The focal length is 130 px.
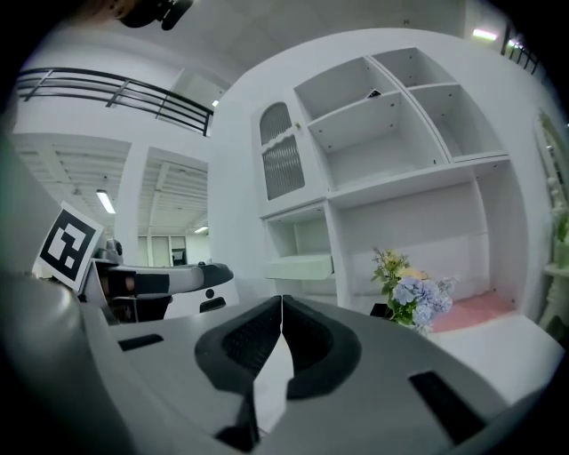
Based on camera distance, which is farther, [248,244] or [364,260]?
[248,244]

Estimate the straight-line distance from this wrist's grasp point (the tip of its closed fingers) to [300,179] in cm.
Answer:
42.3

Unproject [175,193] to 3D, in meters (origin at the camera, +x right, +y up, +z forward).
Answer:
(-2.071, 0.686, 2.124)

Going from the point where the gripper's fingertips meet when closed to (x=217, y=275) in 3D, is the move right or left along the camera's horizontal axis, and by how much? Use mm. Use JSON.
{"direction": "left", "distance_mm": 383}

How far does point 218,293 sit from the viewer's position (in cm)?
67.7

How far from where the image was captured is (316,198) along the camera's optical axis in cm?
42.1

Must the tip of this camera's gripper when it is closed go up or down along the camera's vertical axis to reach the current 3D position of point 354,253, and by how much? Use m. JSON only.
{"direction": "down", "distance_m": 0.059}

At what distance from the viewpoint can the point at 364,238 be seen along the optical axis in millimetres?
541

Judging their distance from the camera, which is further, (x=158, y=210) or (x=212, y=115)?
(x=158, y=210)

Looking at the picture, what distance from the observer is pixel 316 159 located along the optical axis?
426 mm

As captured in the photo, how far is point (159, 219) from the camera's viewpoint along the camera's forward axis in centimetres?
303.5

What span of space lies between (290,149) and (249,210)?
595 mm

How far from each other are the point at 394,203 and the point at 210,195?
164.1 cm

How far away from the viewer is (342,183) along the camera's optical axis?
23.59 inches

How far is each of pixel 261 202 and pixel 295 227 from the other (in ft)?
0.819

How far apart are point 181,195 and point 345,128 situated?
2.919 meters

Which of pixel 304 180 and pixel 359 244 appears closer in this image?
pixel 304 180

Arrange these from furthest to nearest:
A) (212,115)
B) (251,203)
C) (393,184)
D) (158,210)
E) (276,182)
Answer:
1. (158,210)
2. (212,115)
3. (251,203)
4. (276,182)
5. (393,184)

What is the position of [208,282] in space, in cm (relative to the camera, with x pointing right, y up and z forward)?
(-41.3, -29.1, 65.3)

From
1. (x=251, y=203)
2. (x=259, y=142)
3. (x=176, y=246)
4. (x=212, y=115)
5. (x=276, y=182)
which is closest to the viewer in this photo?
(x=276, y=182)

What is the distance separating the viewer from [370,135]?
49.1cm

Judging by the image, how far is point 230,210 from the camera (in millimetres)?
1140

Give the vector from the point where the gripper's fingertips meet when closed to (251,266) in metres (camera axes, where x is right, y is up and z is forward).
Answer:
(-0.238, -0.225, 0.866)

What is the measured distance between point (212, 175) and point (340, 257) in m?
1.607

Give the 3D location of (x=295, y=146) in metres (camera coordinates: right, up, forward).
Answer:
(0.045, 0.320, 0.470)

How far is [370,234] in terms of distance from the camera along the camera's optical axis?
0.526 meters

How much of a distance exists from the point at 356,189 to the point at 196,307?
0.861 meters
